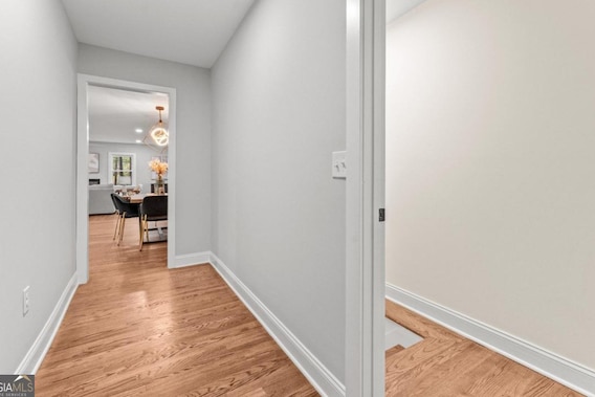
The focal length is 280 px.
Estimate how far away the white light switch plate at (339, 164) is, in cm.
126.5
